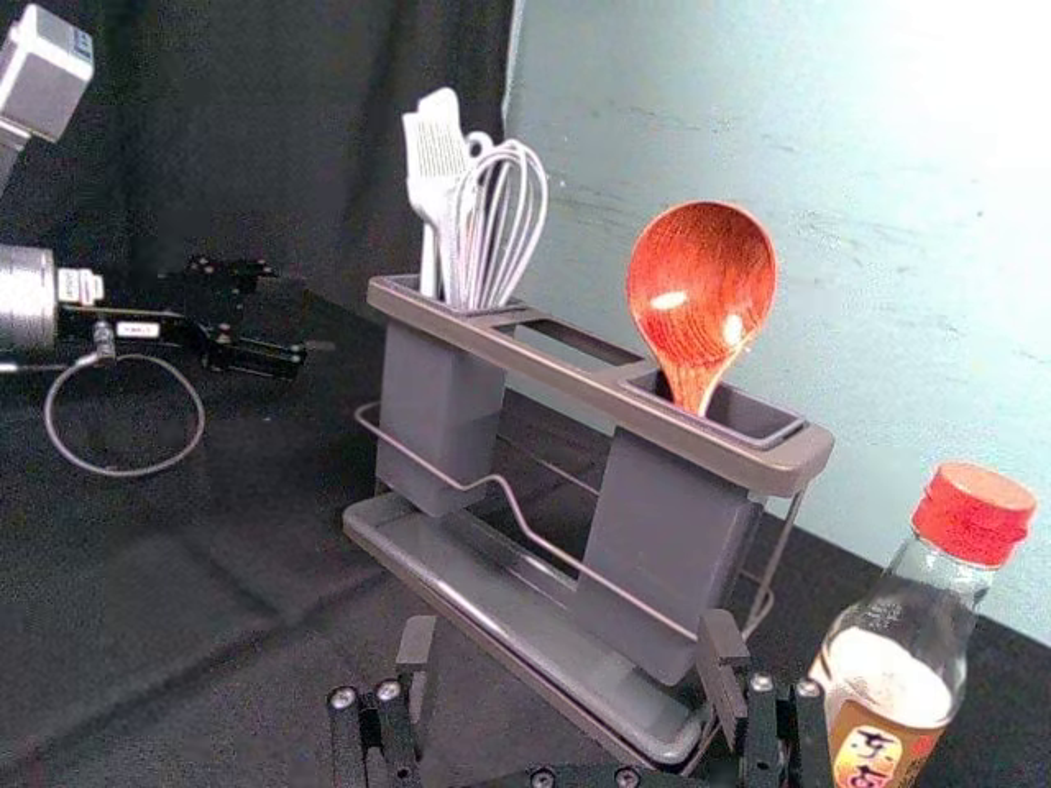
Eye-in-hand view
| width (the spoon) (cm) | 6 |
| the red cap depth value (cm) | 20 |
